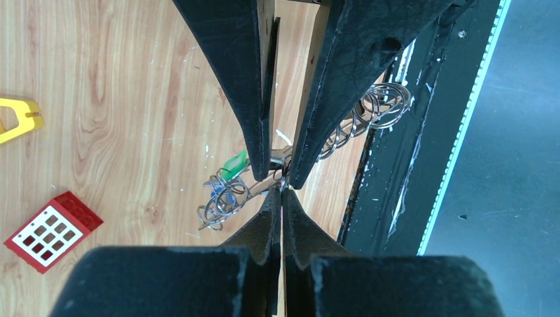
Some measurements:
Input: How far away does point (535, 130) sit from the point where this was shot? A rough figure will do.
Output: roughly 41 cm
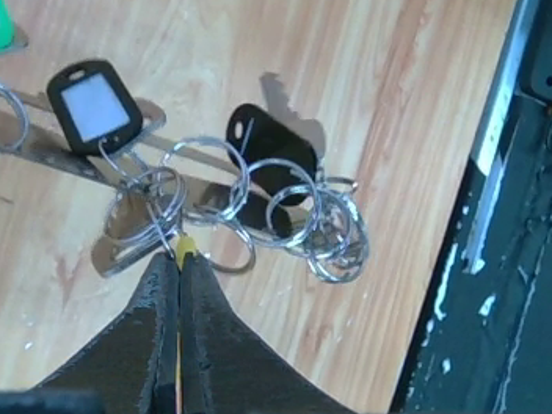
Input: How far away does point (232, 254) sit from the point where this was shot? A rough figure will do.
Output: roughly 35 cm
